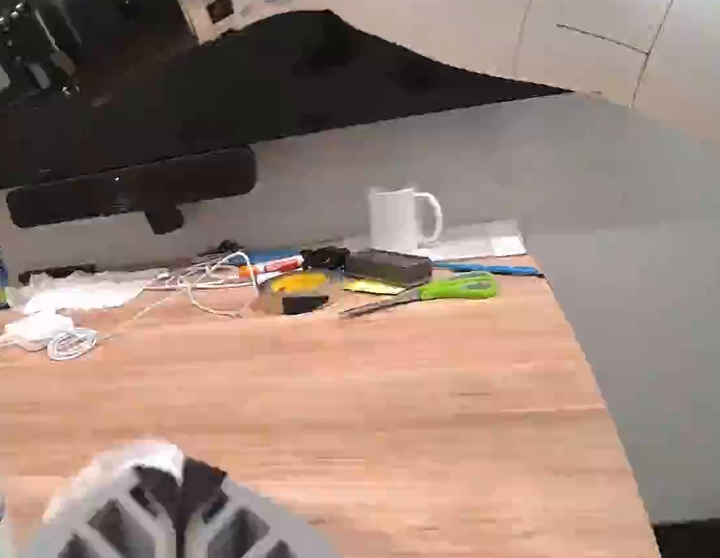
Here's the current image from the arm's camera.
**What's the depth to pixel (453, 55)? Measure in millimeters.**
300 mm

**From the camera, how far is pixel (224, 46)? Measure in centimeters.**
95.2 cm

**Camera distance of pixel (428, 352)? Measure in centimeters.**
67.9 cm

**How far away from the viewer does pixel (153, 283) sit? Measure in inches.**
42.0 in

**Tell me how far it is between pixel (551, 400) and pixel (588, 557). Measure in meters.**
0.192 m

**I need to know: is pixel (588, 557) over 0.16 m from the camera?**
Yes

